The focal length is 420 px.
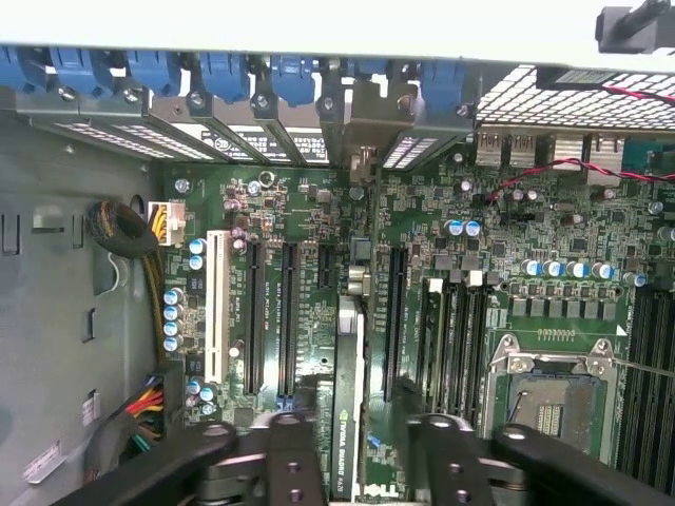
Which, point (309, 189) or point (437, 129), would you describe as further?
point (309, 189)

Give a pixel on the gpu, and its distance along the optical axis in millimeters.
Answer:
(348, 405), 174 millimeters

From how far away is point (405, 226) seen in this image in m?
0.238

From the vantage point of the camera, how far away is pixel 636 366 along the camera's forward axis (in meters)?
0.222

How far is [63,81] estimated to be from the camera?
4.60 inches

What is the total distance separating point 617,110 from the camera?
6.48 inches

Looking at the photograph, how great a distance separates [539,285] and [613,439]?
0.345 ft

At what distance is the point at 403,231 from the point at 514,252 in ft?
0.213

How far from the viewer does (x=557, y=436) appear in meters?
0.245

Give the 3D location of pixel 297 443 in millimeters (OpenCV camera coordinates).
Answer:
(-9, 42, 95)

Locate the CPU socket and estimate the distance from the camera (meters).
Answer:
(554, 395), 0.243 meters

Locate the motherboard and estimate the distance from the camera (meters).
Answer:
[307, 211], 0.238 meters

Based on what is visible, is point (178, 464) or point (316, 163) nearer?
point (178, 464)

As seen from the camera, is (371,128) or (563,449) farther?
(371,128)

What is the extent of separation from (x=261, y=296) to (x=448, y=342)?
0.112m

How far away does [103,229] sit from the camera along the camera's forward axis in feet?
0.577

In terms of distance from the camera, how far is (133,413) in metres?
0.203

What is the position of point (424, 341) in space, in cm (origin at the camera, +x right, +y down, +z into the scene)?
(5.1, 4.9, 24.2)

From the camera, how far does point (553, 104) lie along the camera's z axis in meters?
0.163

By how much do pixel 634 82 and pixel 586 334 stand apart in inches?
6.52
